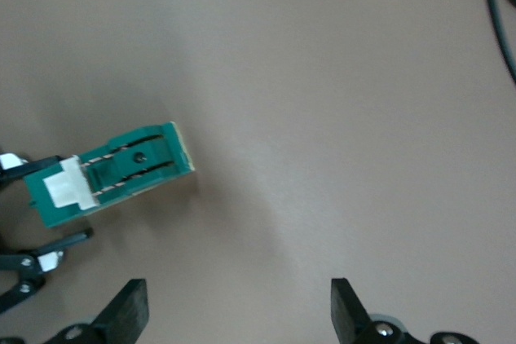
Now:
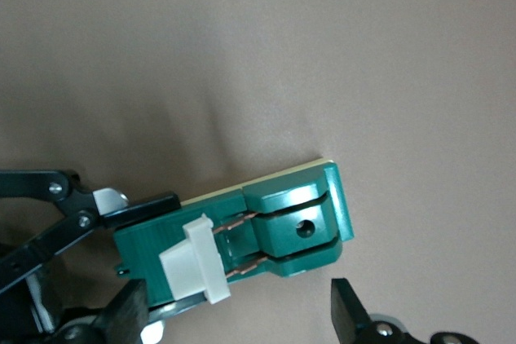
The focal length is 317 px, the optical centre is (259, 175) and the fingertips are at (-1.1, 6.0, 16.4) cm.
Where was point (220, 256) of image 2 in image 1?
[86, 179]
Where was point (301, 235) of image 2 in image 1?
[136, 161]
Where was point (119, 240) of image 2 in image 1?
[27, 183]
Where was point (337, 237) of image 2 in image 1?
[166, 164]
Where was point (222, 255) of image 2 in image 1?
[88, 180]
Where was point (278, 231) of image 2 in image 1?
[120, 161]
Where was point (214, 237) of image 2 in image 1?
[81, 168]
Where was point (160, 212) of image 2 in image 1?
[52, 162]
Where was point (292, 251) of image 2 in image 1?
[132, 172]
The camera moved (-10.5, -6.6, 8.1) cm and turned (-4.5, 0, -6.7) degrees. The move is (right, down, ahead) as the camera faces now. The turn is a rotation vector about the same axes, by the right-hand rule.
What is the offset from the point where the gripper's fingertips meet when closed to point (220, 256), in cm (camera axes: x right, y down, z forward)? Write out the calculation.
Same point in image 1: (86, 179)
Lens distortion: small
Without the rotation = (86, 179) rotated by (4.5, 0, 6.7) degrees = (87, 134)
Disparity in x = 87 - 220 = -133 px
Pixels from centre = 87 - 259 = -172 px
Depth = (focal length * move right - pixels from centre * move ahead) / disparity = (317 * (-10.5) - (-172) * 8.1) / (-133) = (-3328.5 - (-1393.2)) / (-133) = -1935.3 / (-133) = 14.6 cm
Right of the camera = (x - centre x) * depth / focal length = (220 - 259) * 14.6 / 317 = -1.8 cm
Down from the camera = (y - centre y) * depth / focal length = (256 - 175) * 14.6 / 317 = 3.7 cm
Offset = (right, down, depth) - fingertips = (-1.8, 3.7, 14.6) - (-1.1, 6.0, 16.4) = (-0.7, -2.3, -1.8) cm
Would the fingertips close on that exact spot? no
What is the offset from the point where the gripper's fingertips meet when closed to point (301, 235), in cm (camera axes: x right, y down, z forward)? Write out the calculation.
Same point in image 1: (136, 161)
Lens distortion: small
Without the rotation = (136, 161) rotated by (4.5, 0, 6.7) degrees = (139, 122)
Disparity in x = 139 - 301 = -162 px
Pixels from centre = 139 - 259 = -120 px
Depth = (focal length * move right - pixels from centre * move ahead) / disparity = (317 * (-10.5) - (-120) * 8.1) / (-162) = (-3328.5 - (-972)) / (-162) = -2356.5 / (-162) = 14.5 cm
Right of the camera = (x - centre x) * depth / focal length = (301 - 259) * 14.5 / 317 = 1.9 cm
Down from the camera = (y - centre y) * depth / focal length = (235 - 175) * 14.5 / 317 = 2.7 cm
Offset = (right, down, depth) - fingertips = (1.9, 2.7, 14.5) - (-1.1, 6.0, 16.4) = (3.0, -3.3, -1.9) cm
Would the fingertips close on that exact spot? no
